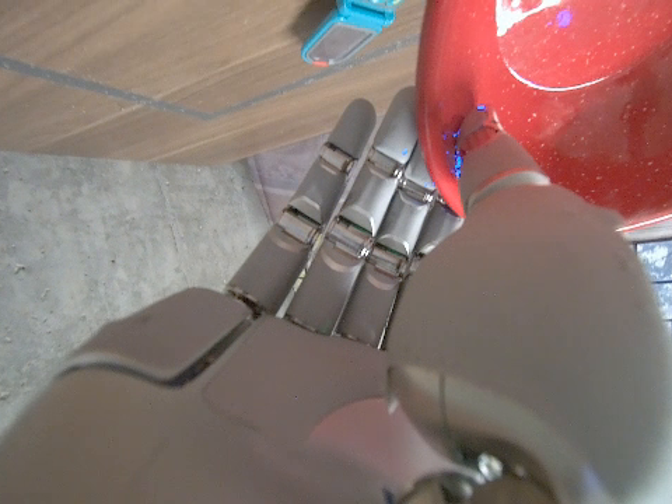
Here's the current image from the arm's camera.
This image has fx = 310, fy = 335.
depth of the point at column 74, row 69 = 11.7 in
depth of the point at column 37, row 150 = 18.3 in
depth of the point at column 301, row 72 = 14.6 in
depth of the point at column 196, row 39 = 11.1 in
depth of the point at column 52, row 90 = 12.8 in
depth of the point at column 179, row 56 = 11.9 in
